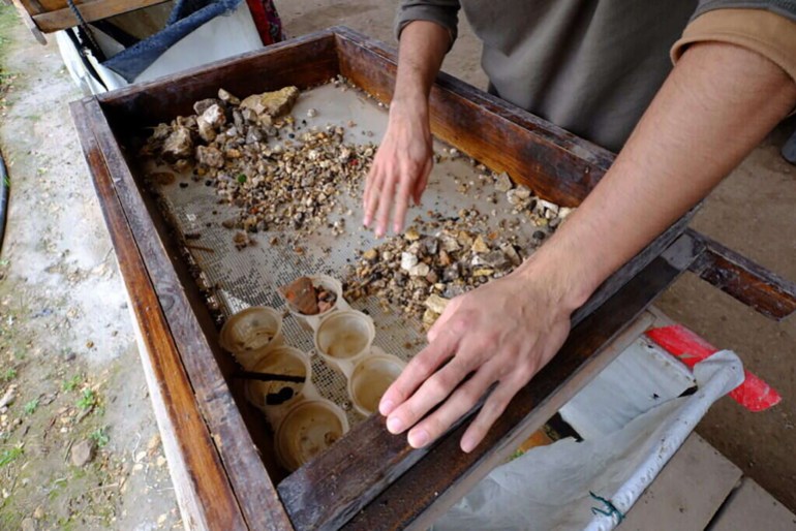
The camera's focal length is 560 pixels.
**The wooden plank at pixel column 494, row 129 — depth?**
about 76.0 cm

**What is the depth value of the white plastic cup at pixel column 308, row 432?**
about 58.1 cm

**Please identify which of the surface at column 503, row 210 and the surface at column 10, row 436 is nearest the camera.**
the surface at column 503, row 210

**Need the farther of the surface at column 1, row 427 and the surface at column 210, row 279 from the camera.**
the surface at column 1, row 427

